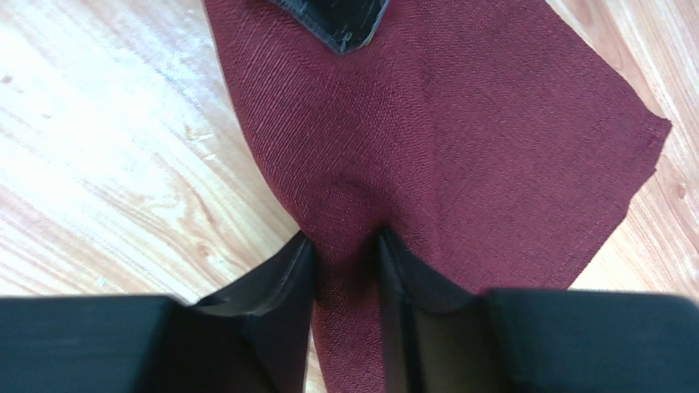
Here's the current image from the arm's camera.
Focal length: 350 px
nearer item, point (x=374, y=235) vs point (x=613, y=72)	Point (x=374, y=235)
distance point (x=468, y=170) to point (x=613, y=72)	8 cm
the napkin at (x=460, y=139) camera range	15 cm
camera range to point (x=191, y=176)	14 cm
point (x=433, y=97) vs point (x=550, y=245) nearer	Point (x=433, y=97)
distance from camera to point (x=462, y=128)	15 cm
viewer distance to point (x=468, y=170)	16 cm
